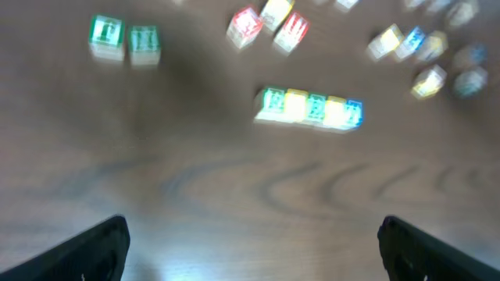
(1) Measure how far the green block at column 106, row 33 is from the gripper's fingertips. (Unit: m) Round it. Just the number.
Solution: 0.26
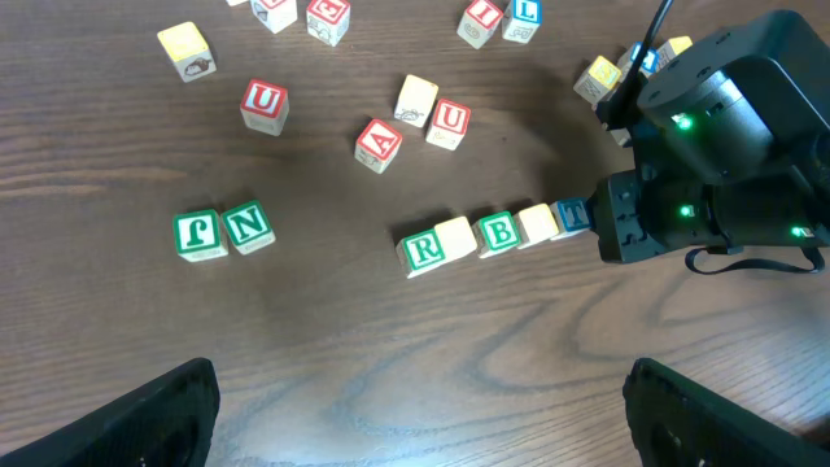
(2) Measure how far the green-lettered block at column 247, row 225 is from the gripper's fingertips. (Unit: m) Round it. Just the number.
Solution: 0.26
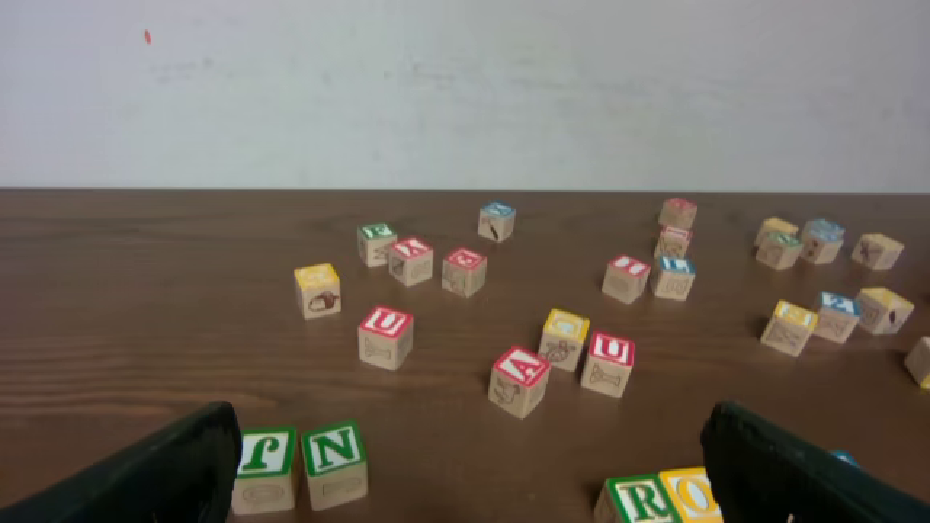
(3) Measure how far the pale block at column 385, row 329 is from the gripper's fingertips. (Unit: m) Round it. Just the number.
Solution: 0.24
